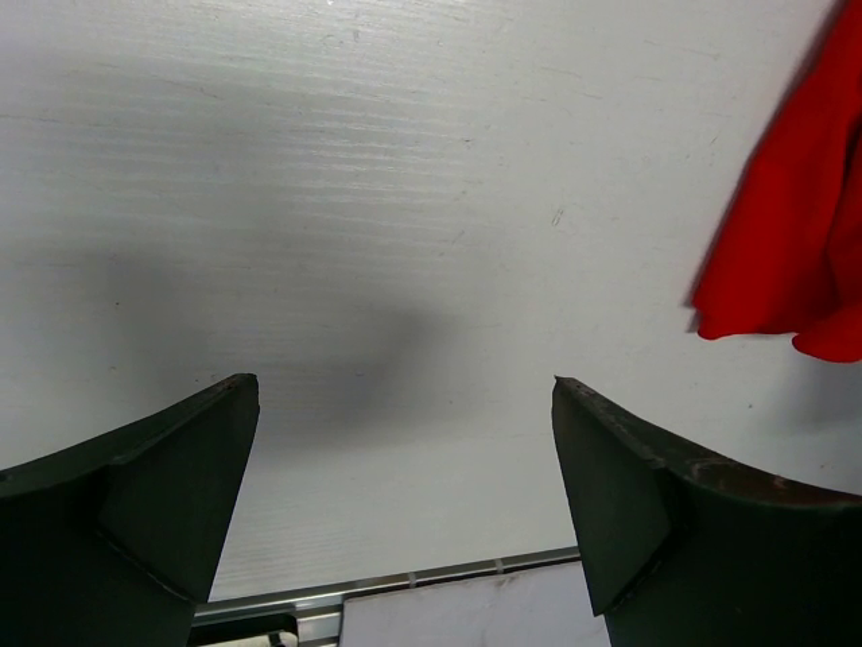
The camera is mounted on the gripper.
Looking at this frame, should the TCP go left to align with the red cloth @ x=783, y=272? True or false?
False.

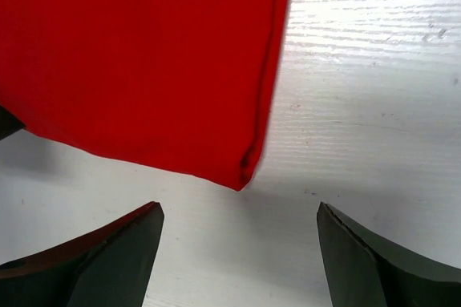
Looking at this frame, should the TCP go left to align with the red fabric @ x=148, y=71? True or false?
True.

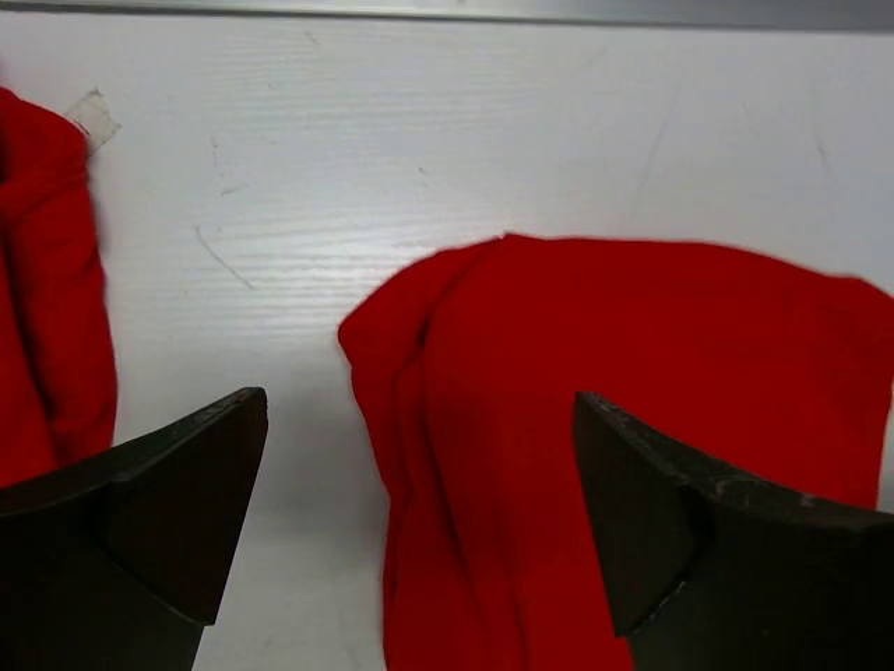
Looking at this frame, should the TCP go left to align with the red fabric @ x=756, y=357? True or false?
False.

